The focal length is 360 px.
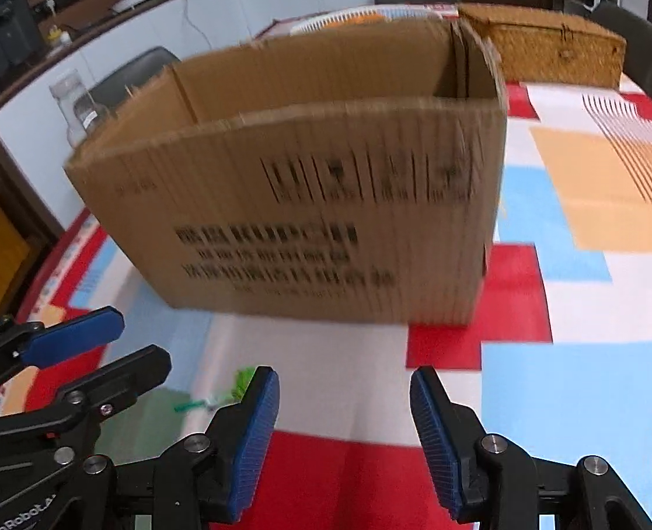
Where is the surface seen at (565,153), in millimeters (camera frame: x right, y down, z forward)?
(251, -121, 305)

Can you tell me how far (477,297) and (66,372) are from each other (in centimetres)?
35.0

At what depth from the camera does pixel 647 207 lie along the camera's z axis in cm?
23.9

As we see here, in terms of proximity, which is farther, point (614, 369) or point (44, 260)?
point (44, 260)

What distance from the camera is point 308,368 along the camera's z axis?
226 mm

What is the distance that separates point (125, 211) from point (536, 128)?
408 millimetres

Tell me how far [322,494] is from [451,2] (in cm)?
174.7

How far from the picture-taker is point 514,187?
0.288 meters

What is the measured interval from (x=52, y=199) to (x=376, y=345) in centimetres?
104.5

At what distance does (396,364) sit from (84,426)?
0.175 metres

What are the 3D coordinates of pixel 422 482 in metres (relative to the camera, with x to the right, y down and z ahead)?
(0.051, 0.118, 0.164)

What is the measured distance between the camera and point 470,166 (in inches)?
4.76

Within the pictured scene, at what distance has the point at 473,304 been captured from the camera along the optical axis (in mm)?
194

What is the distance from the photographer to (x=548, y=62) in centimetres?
38.6

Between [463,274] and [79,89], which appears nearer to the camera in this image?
[463,274]

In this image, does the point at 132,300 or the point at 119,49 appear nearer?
the point at 132,300

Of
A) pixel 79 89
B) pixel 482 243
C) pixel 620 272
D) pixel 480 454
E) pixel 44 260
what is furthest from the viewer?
pixel 44 260

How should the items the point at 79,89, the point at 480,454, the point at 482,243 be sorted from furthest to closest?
the point at 79,89
the point at 482,243
the point at 480,454

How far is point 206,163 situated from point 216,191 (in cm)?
1.7

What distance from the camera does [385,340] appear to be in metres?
0.226

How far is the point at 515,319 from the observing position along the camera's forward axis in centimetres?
21.2

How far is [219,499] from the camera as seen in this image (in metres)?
0.062

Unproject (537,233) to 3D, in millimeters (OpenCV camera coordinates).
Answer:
(168, -27, 252)
